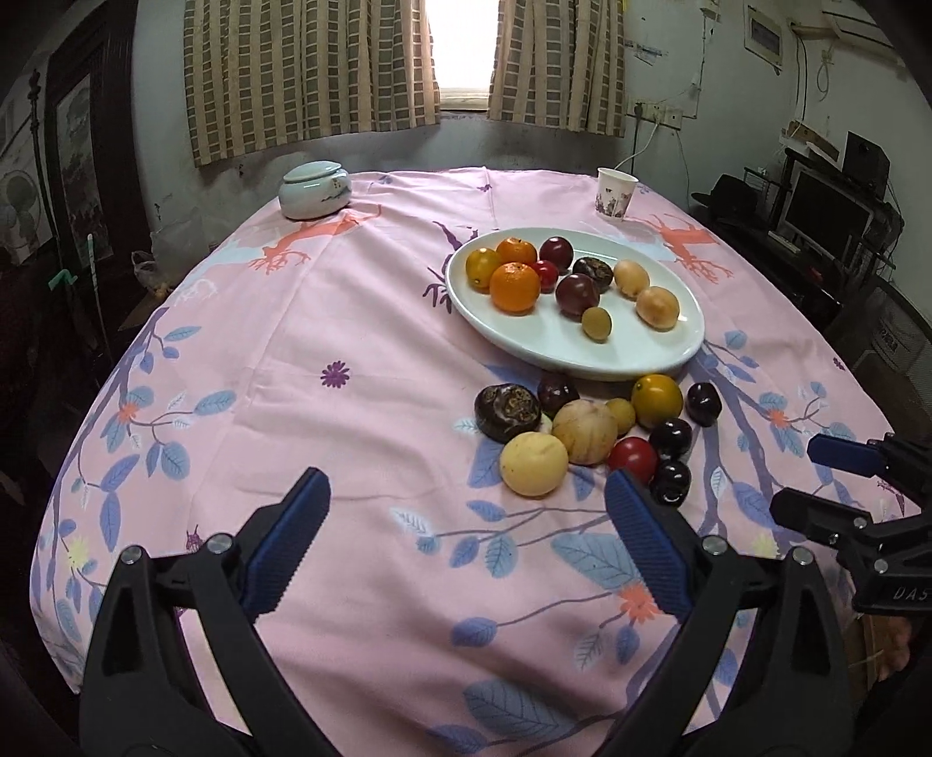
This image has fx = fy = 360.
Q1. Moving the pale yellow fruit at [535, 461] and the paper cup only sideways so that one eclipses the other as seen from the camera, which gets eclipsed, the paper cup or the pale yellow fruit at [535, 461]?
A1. the paper cup

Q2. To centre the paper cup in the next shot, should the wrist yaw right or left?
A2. right

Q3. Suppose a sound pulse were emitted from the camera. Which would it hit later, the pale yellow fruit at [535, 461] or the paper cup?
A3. the paper cup

